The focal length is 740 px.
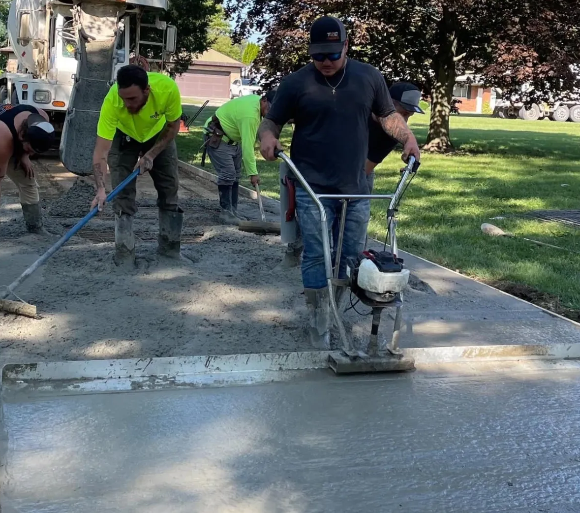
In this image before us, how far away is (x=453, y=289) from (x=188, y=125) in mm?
19175

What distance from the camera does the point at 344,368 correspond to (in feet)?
13.3

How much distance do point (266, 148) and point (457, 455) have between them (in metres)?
2.12

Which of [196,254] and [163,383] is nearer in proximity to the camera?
[163,383]

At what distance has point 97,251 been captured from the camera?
646cm

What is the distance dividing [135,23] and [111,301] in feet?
32.4

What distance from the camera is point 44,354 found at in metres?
4.32

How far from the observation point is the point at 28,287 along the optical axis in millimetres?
5450

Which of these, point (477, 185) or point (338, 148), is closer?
point (338, 148)

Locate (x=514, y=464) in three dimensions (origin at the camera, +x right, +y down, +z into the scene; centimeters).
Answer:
(99, 92, 326)

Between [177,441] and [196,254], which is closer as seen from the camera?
[177,441]

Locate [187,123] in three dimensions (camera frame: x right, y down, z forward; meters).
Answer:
(-3.34, -4.30, 23.98)

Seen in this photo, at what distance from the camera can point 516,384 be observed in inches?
164

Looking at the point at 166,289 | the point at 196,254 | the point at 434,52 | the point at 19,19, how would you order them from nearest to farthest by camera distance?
1. the point at 166,289
2. the point at 196,254
3. the point at 19,19
4. the point at 434,52

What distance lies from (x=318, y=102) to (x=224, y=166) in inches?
157

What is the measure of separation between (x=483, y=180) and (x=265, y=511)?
1134 centimetres

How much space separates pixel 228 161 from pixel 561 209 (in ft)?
16.4

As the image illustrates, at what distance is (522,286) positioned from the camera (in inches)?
249

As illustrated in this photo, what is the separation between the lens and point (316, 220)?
4.52m

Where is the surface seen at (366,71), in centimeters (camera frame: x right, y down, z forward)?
(47, -112, 448)

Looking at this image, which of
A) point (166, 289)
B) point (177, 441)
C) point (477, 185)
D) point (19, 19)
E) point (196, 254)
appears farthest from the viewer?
point (19, 19)

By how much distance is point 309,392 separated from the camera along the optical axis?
3.90m

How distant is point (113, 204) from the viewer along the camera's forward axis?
19.6 ft
